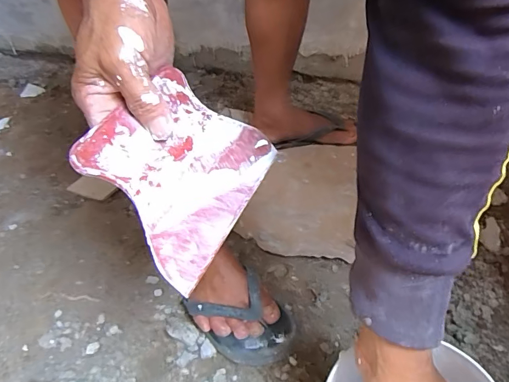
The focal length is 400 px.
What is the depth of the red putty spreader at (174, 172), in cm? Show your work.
Edges: (74, 142), (196, 285)
True size ≈ 15.4 cm
Apparent size = sqrt((196 - 74)^2 + (285 - 142)^2) = 188 px
Depth = focal length * true size / apparent size = 400 * 15.4 / 188 = 32.8 cm
